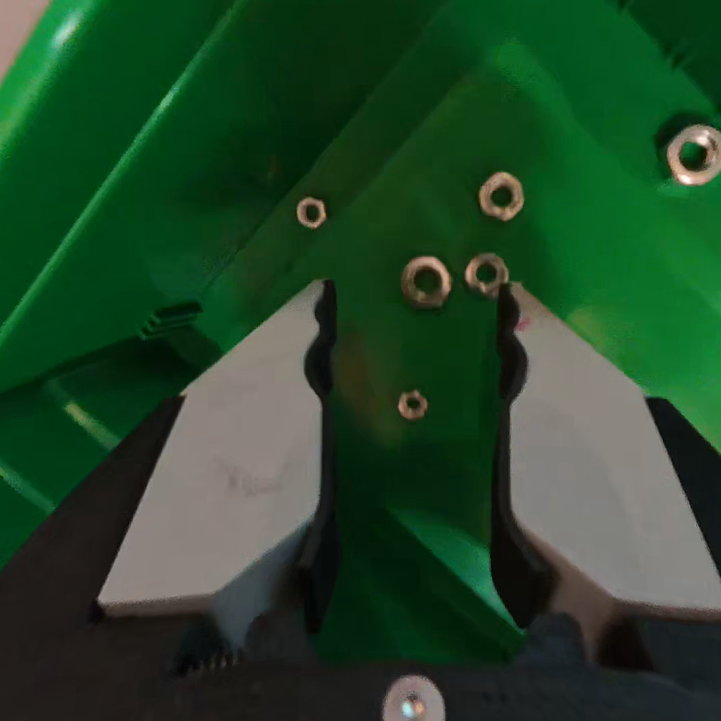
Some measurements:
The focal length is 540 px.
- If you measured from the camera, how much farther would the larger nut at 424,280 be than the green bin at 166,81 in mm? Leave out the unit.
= 75
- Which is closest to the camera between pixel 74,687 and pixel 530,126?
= pixel 74,687
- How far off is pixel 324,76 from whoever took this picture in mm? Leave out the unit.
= 142
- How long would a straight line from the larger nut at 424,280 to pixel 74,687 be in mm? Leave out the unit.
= 144
